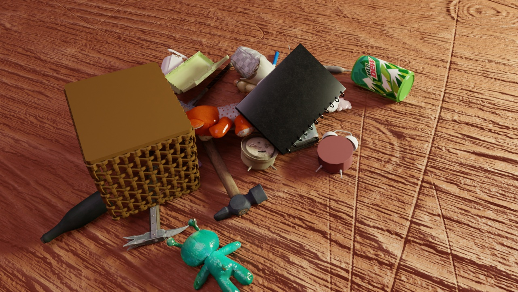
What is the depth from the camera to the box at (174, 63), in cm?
116.3
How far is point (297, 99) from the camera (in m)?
0.89
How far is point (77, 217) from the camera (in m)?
0.87
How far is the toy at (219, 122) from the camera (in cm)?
94.2
